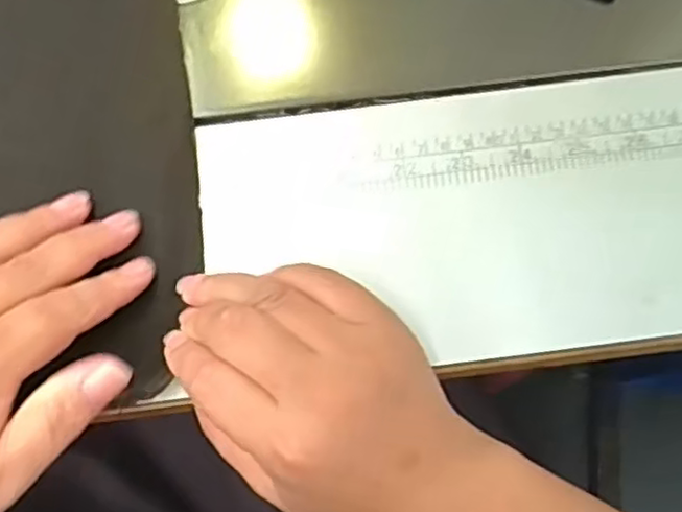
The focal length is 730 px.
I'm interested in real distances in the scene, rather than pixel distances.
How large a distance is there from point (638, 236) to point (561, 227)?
0.114ft

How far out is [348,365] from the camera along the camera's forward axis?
0.258 metres

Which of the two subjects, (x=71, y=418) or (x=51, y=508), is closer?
(x=71, y=418)

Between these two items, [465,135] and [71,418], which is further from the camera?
[465,135]

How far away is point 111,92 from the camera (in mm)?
325

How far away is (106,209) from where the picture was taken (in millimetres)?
309

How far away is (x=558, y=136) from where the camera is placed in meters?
0.349

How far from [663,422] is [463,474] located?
762mm

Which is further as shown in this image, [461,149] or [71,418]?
[461,149]

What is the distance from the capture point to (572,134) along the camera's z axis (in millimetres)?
350

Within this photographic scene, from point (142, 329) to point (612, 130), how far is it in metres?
0.222

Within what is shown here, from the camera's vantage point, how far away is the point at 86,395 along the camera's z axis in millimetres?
247

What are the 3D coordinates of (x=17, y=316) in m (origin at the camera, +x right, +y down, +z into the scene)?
(-0.119, 0.022, 0.255)

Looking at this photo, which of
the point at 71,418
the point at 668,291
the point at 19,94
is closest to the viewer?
the point at 71,418

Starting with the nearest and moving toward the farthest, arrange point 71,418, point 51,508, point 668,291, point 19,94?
point 71,418 < point 19,94 < point 668,291 < point 51,508

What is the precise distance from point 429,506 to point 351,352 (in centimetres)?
7.4

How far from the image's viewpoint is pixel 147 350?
0.296 metres

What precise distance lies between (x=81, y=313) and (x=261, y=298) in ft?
0.230

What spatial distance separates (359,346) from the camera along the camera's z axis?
0.264 metres

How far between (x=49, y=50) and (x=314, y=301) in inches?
6.52

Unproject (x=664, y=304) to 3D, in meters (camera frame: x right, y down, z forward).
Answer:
(0.143, 0.025, 0.352)

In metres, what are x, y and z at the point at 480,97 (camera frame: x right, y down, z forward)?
(0.058, -0.066, 0.351)

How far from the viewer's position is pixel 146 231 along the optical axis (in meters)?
0.311
